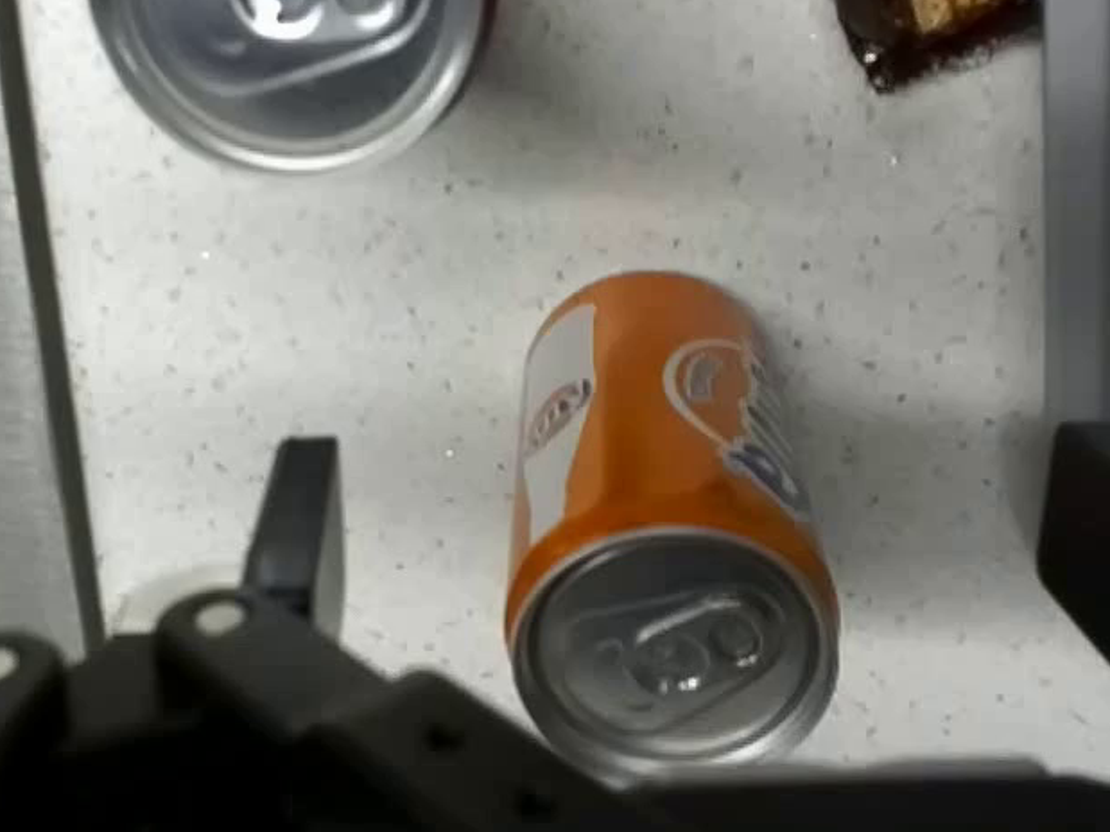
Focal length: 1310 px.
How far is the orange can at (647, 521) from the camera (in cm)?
22.3
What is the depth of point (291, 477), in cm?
14.5
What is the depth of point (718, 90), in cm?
28.0
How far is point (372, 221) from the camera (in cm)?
30.0
